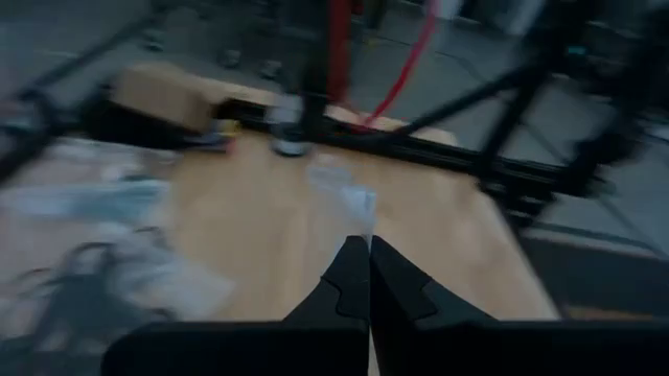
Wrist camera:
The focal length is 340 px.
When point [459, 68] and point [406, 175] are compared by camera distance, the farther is point [459, 68].
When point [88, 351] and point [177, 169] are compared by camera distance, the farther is point [177, 169].
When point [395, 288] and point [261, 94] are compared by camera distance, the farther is point [261, 94].
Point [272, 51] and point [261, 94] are 253.6 cm apart.
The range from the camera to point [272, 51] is 301.4 cm.
